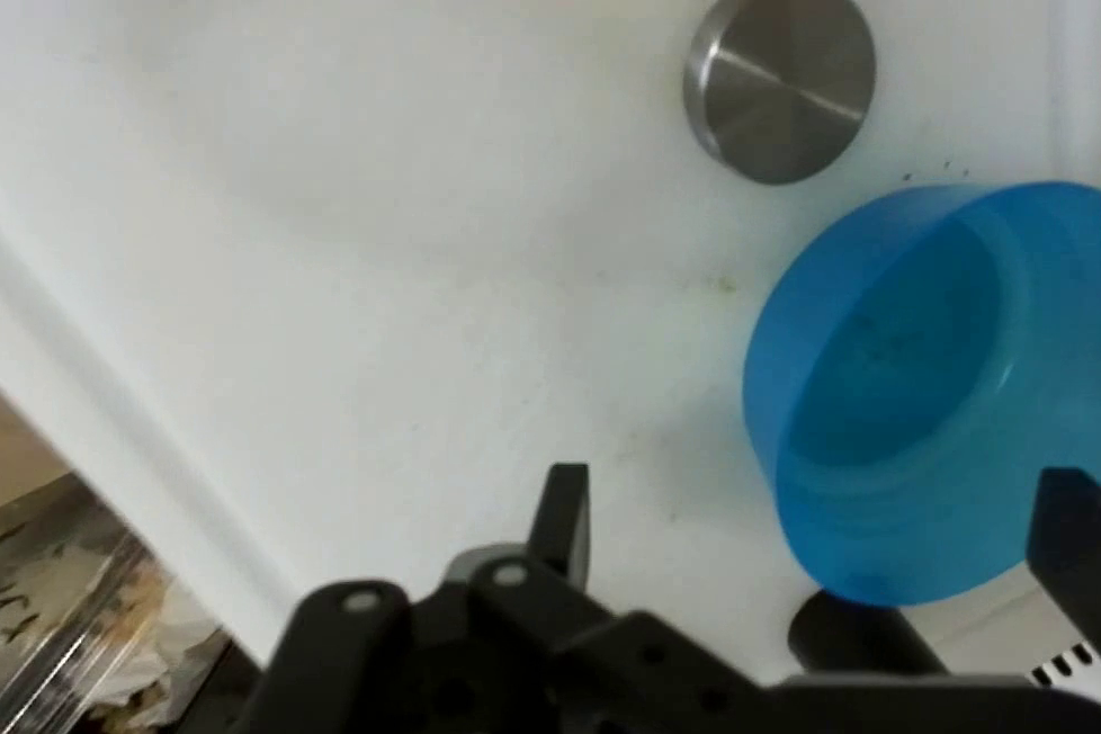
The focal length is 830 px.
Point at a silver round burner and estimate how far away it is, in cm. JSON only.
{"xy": [784, 54], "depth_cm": 18.7}
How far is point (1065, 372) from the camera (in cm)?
26.0
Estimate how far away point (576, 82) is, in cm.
18.7
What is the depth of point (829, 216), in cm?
22.5
